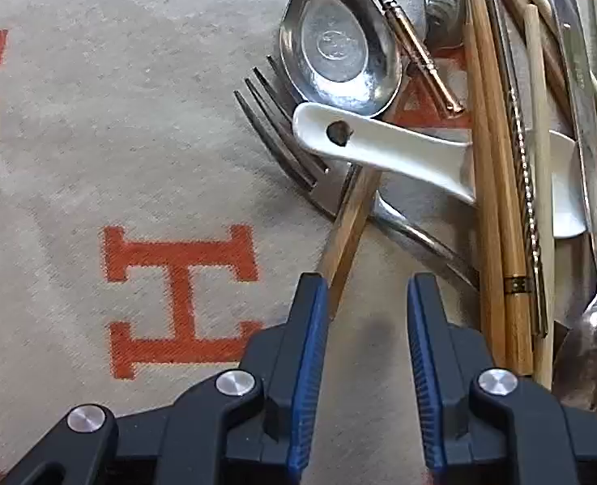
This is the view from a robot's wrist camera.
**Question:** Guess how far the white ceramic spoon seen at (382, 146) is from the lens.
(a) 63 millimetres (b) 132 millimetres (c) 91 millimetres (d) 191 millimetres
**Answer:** (b) 132 millimetres

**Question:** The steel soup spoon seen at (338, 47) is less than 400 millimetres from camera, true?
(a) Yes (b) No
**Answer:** (a) Yes

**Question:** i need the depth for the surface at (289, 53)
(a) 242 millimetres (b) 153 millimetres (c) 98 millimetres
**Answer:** (b) 153 millimetres

